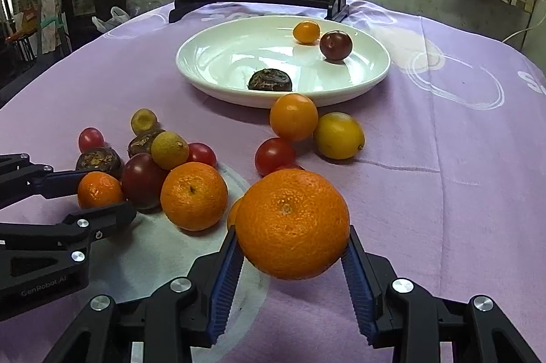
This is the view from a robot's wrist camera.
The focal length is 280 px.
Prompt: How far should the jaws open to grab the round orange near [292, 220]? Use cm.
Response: 4.5

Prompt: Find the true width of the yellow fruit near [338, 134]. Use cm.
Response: 3.9

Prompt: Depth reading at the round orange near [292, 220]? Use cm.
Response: 9.9

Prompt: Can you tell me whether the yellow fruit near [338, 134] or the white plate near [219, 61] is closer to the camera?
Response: yellow fruit

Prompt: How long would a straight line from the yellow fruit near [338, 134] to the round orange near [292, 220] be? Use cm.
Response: 12.2

